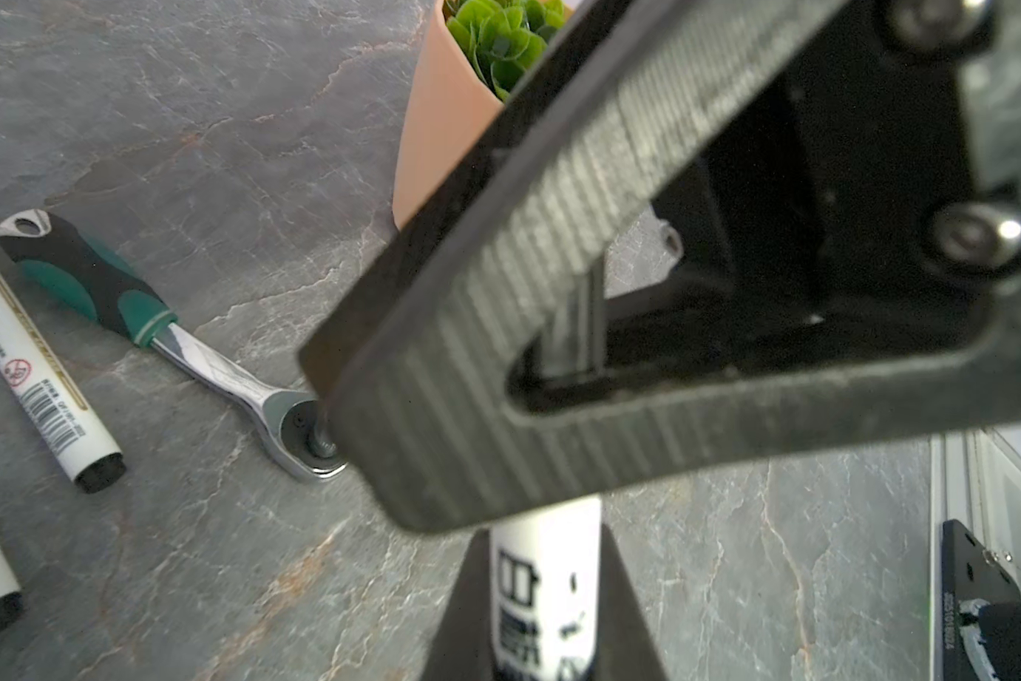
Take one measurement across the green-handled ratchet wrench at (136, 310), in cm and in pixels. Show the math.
Physical span ≈ 15.5 cm
Edges: (11, 216), (344, 467)
Span in the image = sqrt((344 - 11)^2 + (467 - 216)^2) = 417 px
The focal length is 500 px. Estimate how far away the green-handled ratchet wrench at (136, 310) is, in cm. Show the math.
Depth = focal length * physical span / span in the image = 500 * 15.5 / 417 = 18.6 cm
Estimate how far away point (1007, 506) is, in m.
0.487
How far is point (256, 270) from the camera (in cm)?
24.2
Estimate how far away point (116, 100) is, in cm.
25.5
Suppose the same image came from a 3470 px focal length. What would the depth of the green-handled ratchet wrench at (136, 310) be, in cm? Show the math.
Depth = focal length * physical span / span in the image = 3470 * 15.5 / 417 = 129.0 cm
